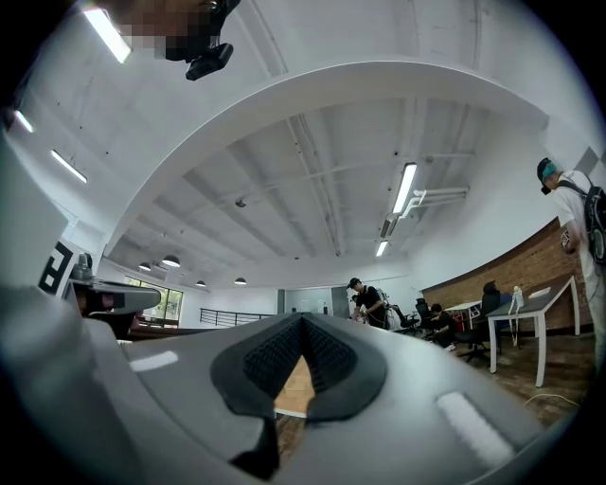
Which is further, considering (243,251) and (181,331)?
(243,251)

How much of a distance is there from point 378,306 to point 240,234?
4.351 m

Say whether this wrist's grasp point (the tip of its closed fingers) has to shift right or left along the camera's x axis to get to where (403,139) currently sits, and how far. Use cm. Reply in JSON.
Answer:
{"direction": "right", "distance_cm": 158.0}

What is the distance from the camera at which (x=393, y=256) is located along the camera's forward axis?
5172 millimetres

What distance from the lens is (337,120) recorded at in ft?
5.288

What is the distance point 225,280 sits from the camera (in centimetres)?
688.8

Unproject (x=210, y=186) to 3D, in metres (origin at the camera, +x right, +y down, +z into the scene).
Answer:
(-2.040, -1.265, 2.724)

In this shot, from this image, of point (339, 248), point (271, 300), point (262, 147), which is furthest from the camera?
point (271, 300)

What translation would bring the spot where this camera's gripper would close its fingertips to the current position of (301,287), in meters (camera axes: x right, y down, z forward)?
(-0.037, 1.897, 5.967)

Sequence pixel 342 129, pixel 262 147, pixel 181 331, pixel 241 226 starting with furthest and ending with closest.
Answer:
1. pixel 241 226
2. pixel 262 147
3. pixel 342 129
4. pixel 181 331

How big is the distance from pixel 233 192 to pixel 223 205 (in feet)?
1.294

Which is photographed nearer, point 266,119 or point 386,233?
point 266,119

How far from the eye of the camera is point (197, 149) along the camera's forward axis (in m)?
0.804

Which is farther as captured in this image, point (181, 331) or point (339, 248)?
point (339, 248)

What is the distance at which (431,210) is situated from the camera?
109.87 inches

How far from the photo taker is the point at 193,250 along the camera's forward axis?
4.845 meters

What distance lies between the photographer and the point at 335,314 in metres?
6.299

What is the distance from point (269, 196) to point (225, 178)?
99.9 centimetres

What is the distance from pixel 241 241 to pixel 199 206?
2048 mm

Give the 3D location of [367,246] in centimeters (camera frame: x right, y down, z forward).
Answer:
(255.0, 14.7, 527.7)

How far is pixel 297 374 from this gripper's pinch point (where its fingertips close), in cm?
98.9

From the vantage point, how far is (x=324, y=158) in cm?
205.9

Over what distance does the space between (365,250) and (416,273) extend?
85.34 inches

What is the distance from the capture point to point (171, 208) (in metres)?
3.055

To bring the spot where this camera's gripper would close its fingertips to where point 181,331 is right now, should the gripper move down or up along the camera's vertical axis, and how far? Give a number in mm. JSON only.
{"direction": "down", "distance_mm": 484}

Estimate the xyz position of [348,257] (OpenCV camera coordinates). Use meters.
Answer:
(1.938, 0.594, 5.777)

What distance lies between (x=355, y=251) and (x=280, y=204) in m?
3.837
